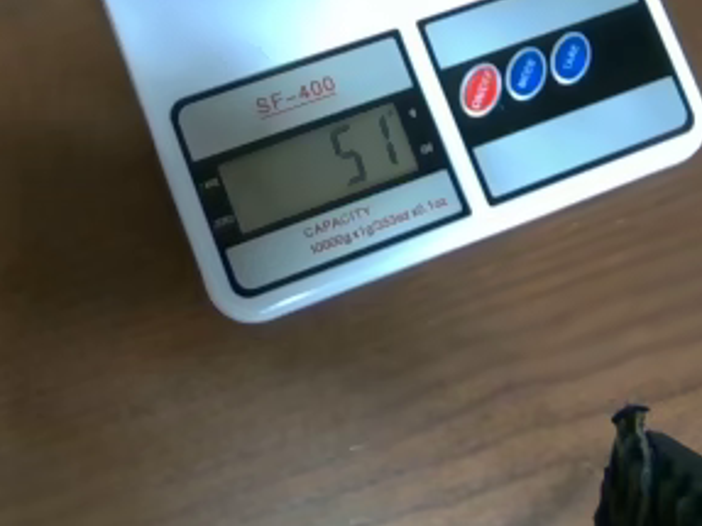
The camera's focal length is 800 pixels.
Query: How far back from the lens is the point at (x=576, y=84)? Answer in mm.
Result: I'd estimate 228 mm.
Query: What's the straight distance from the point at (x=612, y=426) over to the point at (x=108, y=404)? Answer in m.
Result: It comes to 0.138 m.
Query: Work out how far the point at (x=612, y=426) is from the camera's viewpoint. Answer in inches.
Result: Around 9.1 in.
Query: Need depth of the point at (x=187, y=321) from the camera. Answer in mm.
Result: It's 218 mm away.
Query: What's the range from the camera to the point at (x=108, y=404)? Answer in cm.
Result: Its depth is about 21.1 cm.
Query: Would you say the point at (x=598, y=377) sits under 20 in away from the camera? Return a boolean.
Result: True
